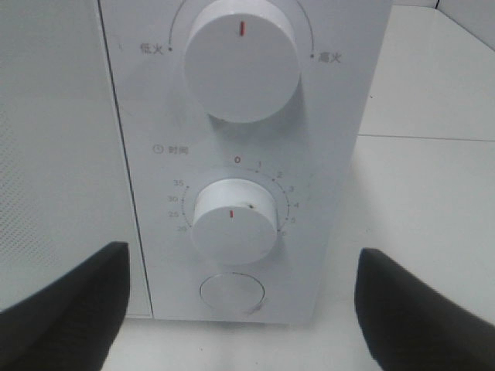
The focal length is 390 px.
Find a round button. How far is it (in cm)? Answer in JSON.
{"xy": [230, 293], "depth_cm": 21.2}
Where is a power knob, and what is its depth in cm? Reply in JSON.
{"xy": [241, 58], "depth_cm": 11.8}
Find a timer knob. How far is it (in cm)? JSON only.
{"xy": [233, 219], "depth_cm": 15.8}
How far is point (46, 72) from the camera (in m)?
0.14
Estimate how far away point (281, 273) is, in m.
0.20
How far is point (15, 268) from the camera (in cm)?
20.5
